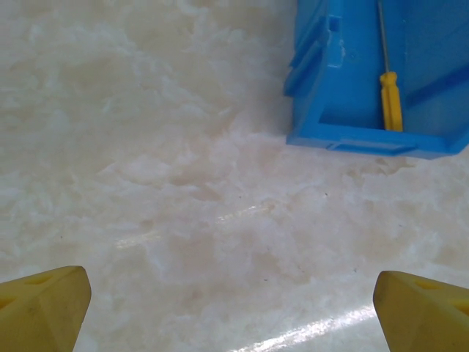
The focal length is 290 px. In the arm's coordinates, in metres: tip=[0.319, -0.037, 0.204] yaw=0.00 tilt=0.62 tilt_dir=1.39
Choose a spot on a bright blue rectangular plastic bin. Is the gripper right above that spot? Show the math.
Bright blue rectangular plastic bin: pixel (342, 84)
Going straight down, the gripper lands at: (207, 242)
Offset right in the image ~ 0.146 m
Offset up in the image ~ 0.170 m
Image right, in the arm's axes = (cos(yaw), sin(yaw)) = (cos(0.00), sin(0.00)) = (1.000, 0.000)
Image up, in the arm's axes = (-sin(yaw), cos(yaw)) = (0.000, 1.000)
Move = offset right * image right + offset up * image up = 0.146 * (1.000, 0.000) + 0.170 * (0.000, 1.000) = (0.146, 0.170) m
Target = tip + move = (0.319, -0.037) + (0.146, 0.170) = (0.465, 0.133) m
Distance to move = sqrt(0.146**2 + 0.170**2) = 0.224 m
Lined up (within 0.02 m)? 0.224 >= 0.02, so no
